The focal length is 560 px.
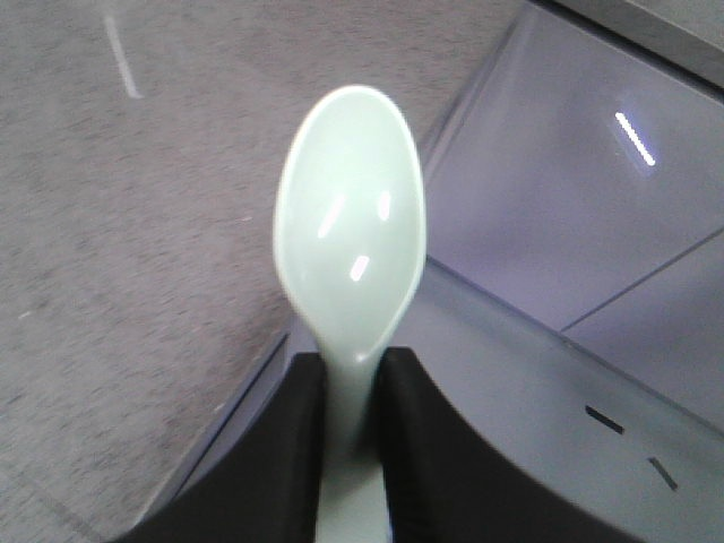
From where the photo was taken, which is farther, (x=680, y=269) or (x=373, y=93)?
(x=680, y=269)

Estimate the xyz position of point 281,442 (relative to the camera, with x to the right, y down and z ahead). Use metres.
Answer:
(-0.010, 0.028, 0.081)

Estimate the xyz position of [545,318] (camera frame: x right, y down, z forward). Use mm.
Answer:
(425, 156, 1218)

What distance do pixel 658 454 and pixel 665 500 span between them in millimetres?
90

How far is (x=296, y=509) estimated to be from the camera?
0.218 ft

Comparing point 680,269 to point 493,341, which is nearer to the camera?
point 680,269

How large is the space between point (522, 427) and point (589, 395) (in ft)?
0.655

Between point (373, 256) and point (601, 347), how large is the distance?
121.5cm

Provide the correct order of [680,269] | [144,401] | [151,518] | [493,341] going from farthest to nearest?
[493,341]
[680,269]
[144,401]
[151,518]

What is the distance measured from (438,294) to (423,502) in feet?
4.007

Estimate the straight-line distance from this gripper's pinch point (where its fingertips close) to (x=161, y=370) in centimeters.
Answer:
30.5

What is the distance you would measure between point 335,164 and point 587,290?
1050 mm

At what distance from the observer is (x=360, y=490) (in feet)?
0.384

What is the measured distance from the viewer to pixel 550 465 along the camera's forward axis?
1003 mm

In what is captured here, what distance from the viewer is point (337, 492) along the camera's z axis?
11.8 centimetres

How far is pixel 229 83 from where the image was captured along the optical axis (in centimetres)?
53.0

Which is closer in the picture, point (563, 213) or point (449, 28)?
point (449, 28)

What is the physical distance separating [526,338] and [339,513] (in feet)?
4.015

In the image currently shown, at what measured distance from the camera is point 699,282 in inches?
35.47

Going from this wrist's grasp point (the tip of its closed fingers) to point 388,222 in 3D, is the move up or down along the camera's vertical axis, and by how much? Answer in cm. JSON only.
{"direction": "up", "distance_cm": 3.5}

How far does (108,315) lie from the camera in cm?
40.4

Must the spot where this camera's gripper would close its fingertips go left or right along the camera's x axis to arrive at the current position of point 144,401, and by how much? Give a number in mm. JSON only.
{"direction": "left", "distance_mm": 139}

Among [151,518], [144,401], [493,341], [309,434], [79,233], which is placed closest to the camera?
[151,518]

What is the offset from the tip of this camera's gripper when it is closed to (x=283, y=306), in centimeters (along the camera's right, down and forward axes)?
(-5.1, 1.5, 30.1)

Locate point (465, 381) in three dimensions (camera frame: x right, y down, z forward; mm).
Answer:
(234, 274, 1135)

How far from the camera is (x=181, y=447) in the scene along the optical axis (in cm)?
36.8

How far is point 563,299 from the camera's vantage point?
1.120 meters
